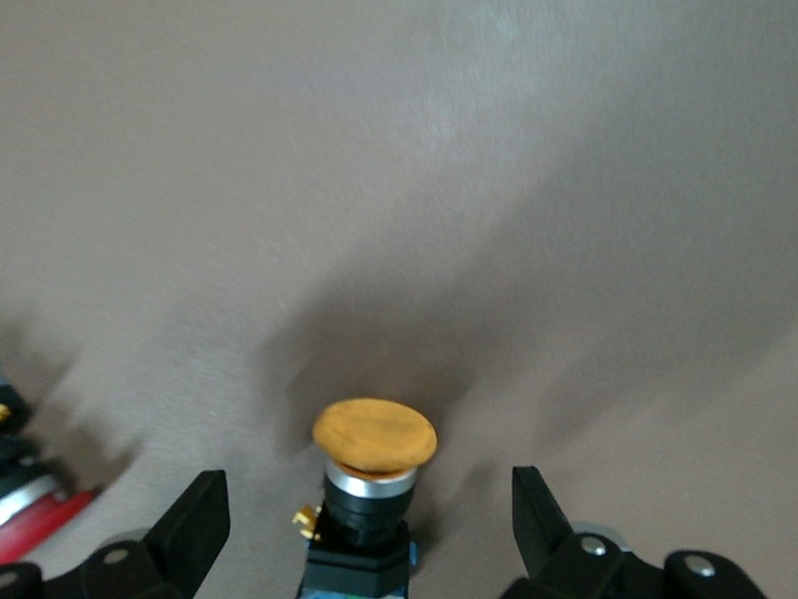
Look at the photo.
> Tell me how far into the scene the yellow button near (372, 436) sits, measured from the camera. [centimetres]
14.5 cm.
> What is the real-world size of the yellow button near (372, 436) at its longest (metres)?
0.038 m.
